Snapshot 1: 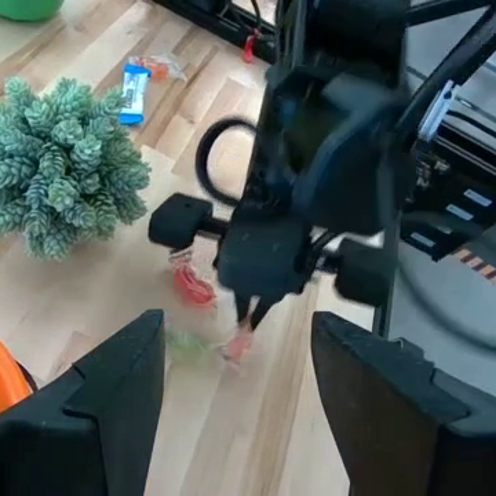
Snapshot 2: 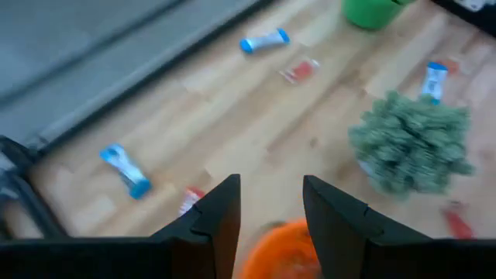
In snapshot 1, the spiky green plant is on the left.
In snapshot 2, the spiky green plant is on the right.
